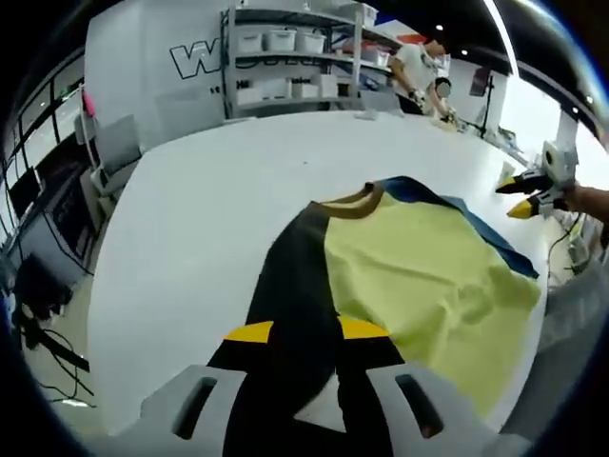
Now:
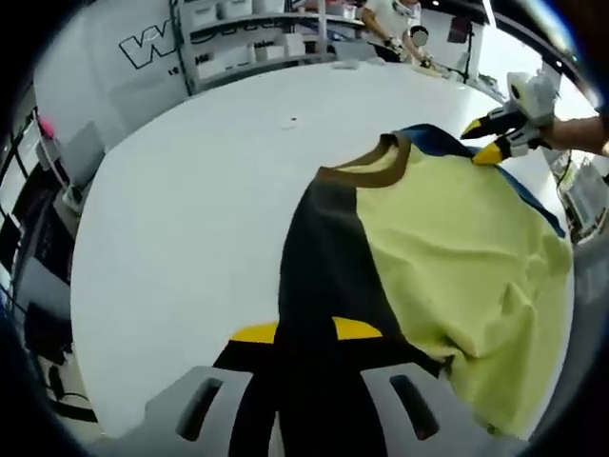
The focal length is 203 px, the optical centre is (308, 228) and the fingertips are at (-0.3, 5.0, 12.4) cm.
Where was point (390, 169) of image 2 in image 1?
[361, 208]
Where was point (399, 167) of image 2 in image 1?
[369, 207]
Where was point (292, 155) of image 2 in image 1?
[298, 188]
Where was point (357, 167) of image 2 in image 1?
[337, 204]
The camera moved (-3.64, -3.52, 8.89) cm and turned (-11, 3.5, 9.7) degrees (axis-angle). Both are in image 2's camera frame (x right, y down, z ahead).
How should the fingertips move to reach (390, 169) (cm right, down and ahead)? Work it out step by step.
In image 1: (361, 208)
Lens distortion: too large to triangulate
Depth: about 20.2 cm
Right of the camera: about 9.0 cm
Down from the camera: about -6.4 cm
From the fingertips = (right, down, depth) - fingertips = (9.0, -6.4, 20.2) - (-0.3, 5.0, 12.4) = (9.3, -11.4, 7.8) cm
Between the fingers? no
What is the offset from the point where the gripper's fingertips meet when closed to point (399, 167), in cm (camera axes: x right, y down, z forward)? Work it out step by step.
In image 1: (369, 207)
Lens distortion: too large to triangulate
Depth: about 20.6 cm
Right of the camera: about 10.3 cm
Down from the camera: about -7.0 cm
From the fingertips = (right, down, depth) - fingertips = (10.3, -7.0, 20.6) - (-0.3, 5.0, 12.4) = (10.6, -12.0, 8.2) cm
Between the fingers? no
